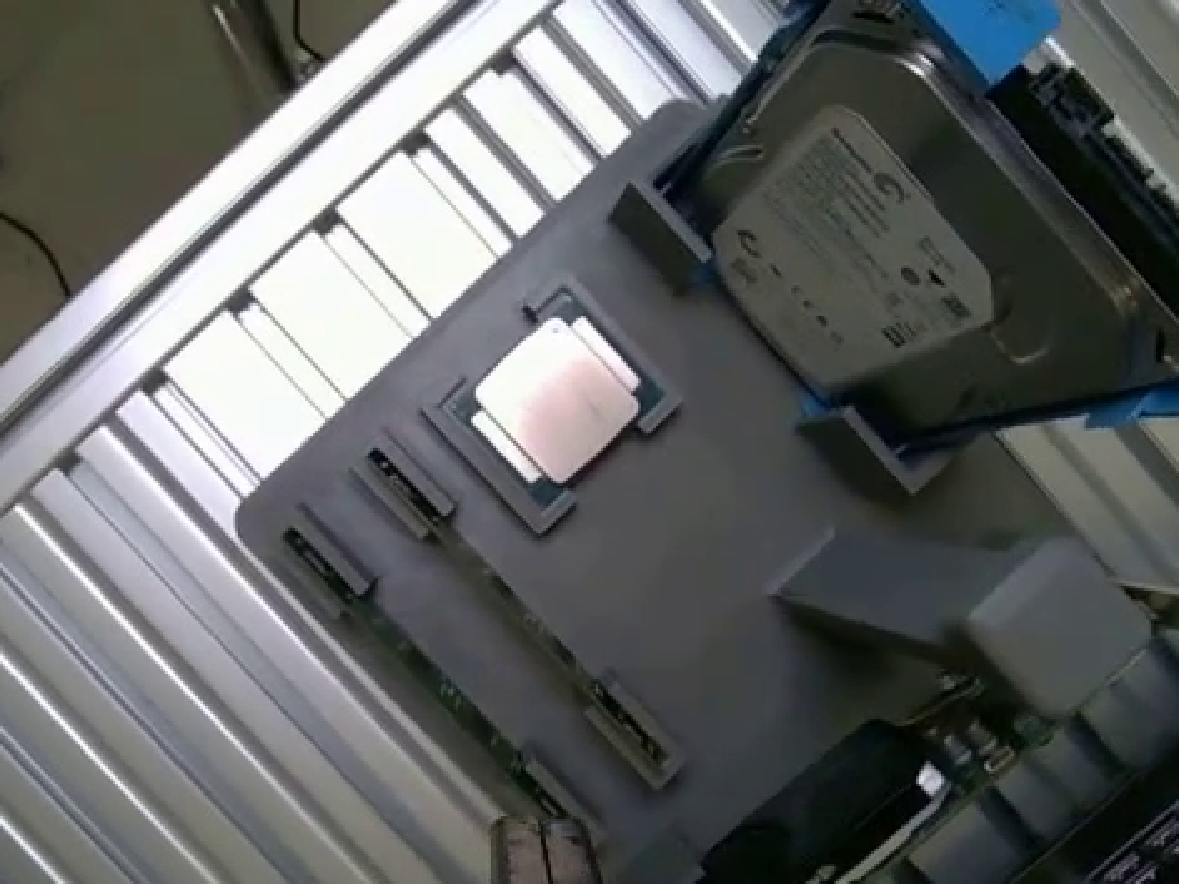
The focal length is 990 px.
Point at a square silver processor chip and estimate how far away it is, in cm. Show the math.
Location: (556, 399)
Edge pixels: (501, 452), (611, 350)
Size in pixels = √((611 − 501)² + (452 − 350)²) = 150 px
True size ≈ 4.8 cm
Depth = focal length × true size ÷ size in pixels = 990 × 4.8 ÷ 150 = 31.7 cm
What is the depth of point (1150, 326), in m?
0.185
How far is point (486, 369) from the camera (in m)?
0.325
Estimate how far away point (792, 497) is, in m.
0.329
